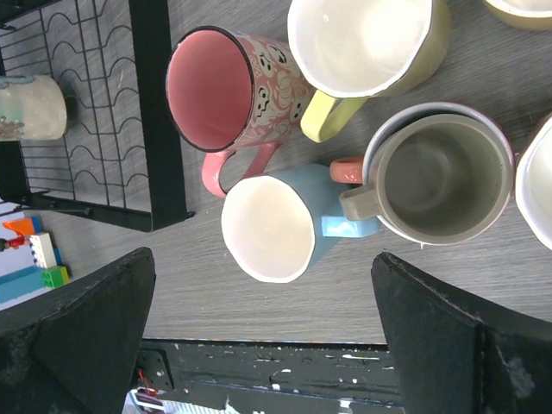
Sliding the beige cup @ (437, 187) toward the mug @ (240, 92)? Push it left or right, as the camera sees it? left
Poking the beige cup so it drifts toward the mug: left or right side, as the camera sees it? right
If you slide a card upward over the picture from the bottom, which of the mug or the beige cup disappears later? the mug
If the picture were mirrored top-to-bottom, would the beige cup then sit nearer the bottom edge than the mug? no
